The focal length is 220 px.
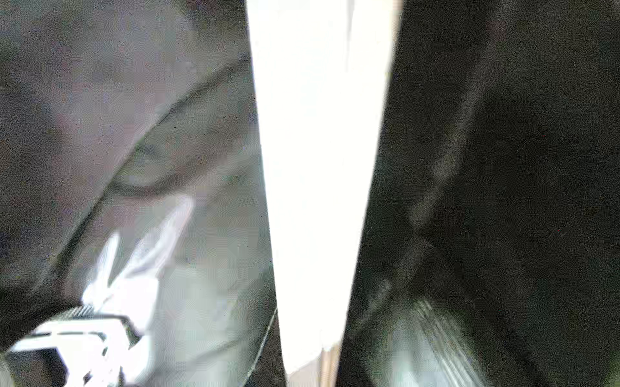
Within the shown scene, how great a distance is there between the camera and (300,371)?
60mm

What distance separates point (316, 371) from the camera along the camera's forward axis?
6.0 cm

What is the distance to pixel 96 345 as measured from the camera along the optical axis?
0.10m

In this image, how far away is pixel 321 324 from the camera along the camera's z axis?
5.9 cm

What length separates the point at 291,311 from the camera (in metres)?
0.06

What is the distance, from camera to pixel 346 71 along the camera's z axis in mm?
38

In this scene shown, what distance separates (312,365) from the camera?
6.0 centimetres
